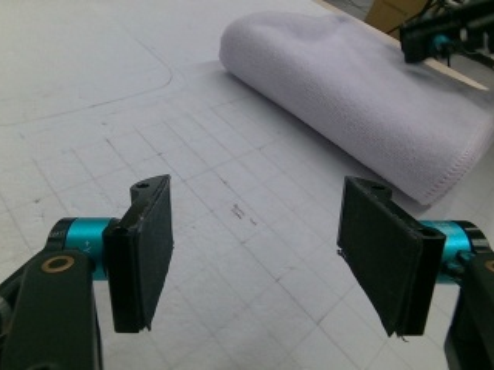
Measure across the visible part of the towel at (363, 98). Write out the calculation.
Physical size ≈ 18.8 cm
Edge pixels: (226, 29), (481, 158)
Apparent size = √((481 - 226)² + (158 - 29)²) = 286 px
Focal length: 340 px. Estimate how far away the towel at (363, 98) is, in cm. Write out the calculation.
Distance from the camera = focal length × physical size / apparent size = 340 × 18.8 / 286 = 22.3 cm
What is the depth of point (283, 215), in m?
0.179
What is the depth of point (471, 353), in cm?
6.5
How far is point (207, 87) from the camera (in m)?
0.254
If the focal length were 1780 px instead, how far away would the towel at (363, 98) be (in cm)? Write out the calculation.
Distance from the camera = focal length × physical size / apparent size = 1780 × 18.8 / 286 = 117.0 cm
